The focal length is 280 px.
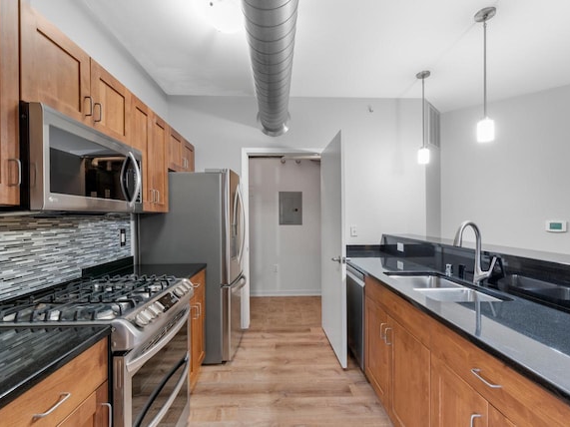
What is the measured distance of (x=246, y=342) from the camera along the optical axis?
2706 millimetres

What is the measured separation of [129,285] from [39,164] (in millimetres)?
773

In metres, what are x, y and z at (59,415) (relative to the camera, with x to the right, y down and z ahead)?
(-0.65, 0.58, 0.81)

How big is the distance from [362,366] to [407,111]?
259 cm

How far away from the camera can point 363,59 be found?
229 cm

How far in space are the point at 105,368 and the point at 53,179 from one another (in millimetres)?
746

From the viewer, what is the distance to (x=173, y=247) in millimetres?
2287

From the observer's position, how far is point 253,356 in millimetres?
2442

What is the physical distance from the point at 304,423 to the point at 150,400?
964 millimetres

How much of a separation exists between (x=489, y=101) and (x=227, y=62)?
2.68 metres

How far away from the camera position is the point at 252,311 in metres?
3.56

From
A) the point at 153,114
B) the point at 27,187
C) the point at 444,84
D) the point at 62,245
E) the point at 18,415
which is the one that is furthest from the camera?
the point at 444,84

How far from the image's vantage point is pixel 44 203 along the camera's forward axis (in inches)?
40.5

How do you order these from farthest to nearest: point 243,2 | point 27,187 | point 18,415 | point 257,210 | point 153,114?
point 257,210, point 153,114, point 243,2, point 27,187, point 18,415

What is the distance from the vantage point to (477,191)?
2.97 m

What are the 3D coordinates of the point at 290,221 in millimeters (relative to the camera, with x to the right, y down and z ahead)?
(92, 130, 4269)

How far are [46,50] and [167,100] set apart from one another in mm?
1968

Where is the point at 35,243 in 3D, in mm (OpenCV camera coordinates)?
(-1288, 157, 1443)

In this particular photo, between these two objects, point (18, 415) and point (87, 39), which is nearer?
point (18, 415)

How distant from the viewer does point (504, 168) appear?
2.81 metres

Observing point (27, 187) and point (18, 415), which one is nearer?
point (18, 415)

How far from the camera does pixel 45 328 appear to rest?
102 centimetres

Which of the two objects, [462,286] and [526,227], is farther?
[526,227]
